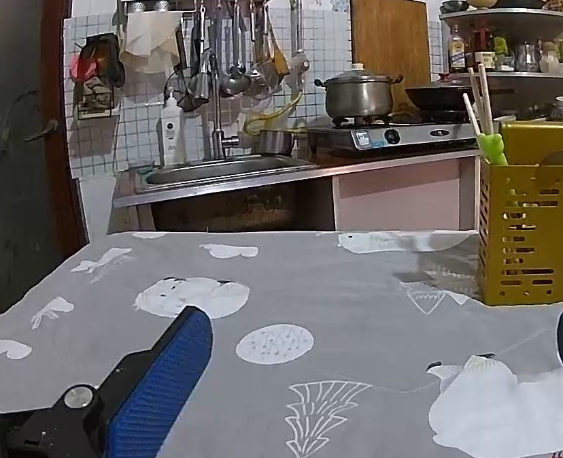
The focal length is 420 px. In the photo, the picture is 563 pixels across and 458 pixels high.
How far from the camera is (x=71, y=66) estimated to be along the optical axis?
1.339m

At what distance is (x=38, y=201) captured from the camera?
56.64 inches

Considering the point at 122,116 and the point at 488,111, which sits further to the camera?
the point at 122,116

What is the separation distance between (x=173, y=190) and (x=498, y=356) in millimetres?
894

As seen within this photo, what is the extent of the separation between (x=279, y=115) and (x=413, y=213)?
0.654 meters

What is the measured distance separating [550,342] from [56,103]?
1631 mm

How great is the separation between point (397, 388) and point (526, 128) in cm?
28.2

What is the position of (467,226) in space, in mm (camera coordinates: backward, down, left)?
(-1469, -4, -692)

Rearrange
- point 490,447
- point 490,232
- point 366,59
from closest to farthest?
1. point 490,447
2. point 490,232
3. point 366,59

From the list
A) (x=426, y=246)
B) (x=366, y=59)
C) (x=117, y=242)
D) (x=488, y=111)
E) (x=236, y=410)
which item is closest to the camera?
(x=236, y=410)

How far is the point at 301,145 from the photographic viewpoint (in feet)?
5.362

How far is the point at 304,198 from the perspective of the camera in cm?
130.5

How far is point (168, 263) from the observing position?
508mm

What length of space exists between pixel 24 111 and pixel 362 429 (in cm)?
160.9

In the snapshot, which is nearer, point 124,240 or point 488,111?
point 488,111

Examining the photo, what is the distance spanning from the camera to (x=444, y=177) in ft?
4.601

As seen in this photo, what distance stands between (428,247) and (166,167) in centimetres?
118.6

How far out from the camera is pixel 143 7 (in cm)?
130.5

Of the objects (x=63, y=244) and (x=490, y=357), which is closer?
(x=490, y=357)

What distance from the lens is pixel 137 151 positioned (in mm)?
1525

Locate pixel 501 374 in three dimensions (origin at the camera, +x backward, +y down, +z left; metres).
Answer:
(-0.247, 0.104, -0.144)

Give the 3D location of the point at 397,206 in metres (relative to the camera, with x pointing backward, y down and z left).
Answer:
(-1.353, -0.073, -0.382)

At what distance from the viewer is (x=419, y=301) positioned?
1.202 feet
